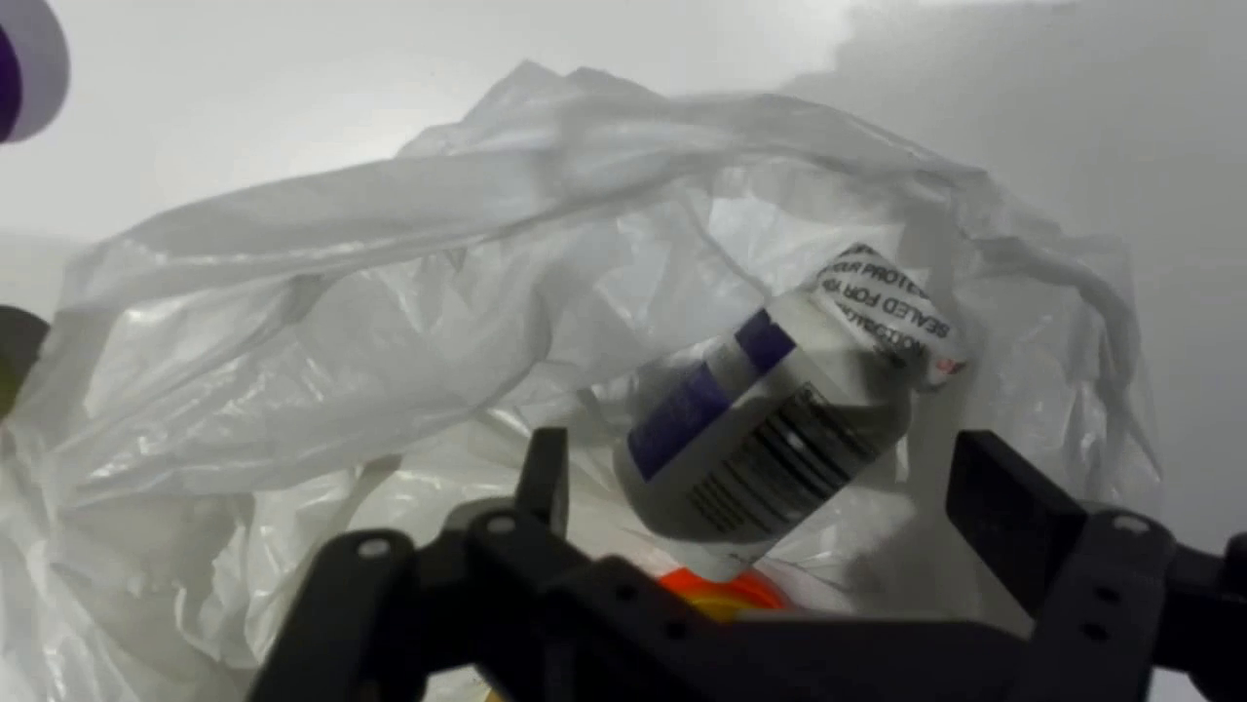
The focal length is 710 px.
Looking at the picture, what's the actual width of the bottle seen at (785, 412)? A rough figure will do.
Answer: 4 cm.
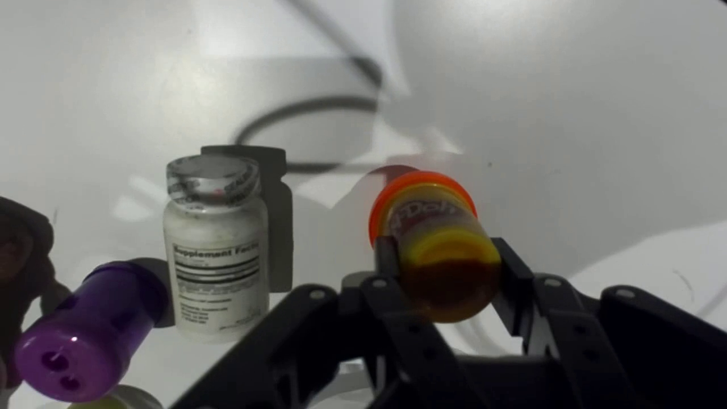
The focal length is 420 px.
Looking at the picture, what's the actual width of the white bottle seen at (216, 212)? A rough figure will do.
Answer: 4 cm.
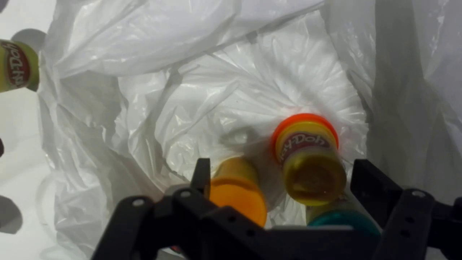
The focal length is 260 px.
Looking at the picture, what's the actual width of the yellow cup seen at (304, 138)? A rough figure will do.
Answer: 4 cm.
